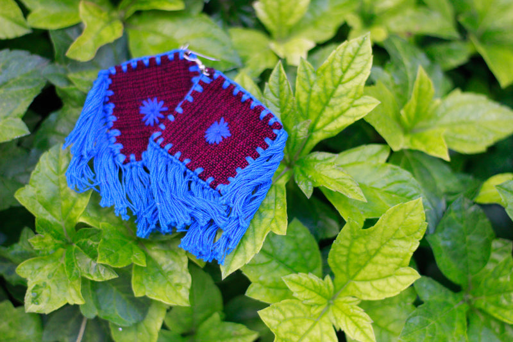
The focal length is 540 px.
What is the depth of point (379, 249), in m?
0.193
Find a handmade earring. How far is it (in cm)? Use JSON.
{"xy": [212, 164], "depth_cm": 19.6}
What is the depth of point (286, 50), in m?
0.240
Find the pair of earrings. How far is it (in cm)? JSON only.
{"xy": [176, 151], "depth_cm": 20.0}
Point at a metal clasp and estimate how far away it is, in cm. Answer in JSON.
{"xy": [195, 59], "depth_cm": 21.7}
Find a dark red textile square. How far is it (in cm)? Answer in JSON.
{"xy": [205, 119], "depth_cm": 20.4}
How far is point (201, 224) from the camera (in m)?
0.192
